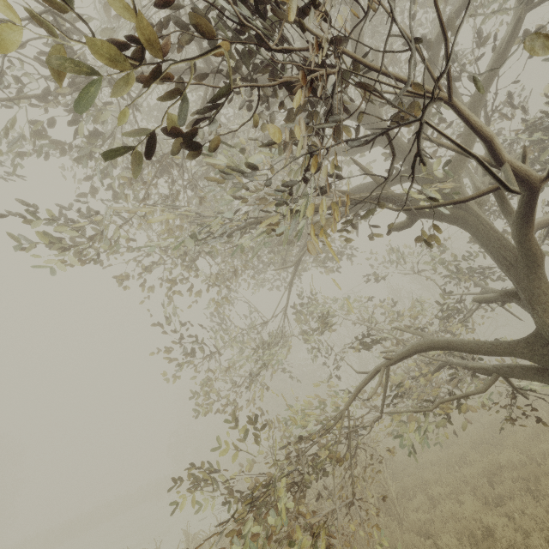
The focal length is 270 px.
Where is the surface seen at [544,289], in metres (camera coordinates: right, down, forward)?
(3.63, 0.20, 3.69)

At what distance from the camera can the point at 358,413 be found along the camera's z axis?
90.9ft

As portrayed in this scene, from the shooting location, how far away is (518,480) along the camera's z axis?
7500 mm

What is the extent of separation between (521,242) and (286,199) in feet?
10.3

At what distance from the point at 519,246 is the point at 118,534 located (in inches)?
1347

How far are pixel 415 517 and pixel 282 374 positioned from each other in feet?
98.7

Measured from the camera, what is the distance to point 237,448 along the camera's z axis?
4.69 metres

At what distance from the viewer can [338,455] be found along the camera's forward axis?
15.4 ft

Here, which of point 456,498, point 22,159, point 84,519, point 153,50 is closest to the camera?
point 153,50

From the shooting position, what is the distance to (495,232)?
4.27 metres

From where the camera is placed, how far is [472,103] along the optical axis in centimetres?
454

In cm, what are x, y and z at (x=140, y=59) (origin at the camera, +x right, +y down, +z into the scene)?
(-71, -114, 146)

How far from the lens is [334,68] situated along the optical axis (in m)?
1.70

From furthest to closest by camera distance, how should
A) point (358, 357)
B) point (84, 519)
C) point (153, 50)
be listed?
point (84, 519) → point (358, 357) → point (153, 50)

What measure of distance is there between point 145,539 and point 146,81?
28039 mm

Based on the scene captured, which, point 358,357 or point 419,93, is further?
point 358,357

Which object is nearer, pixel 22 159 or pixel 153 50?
pixel 153 50

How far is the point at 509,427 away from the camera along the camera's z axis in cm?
981

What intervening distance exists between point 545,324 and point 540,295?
0.39 meters

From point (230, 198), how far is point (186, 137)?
5.77 ft

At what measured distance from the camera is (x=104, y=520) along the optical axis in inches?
1212
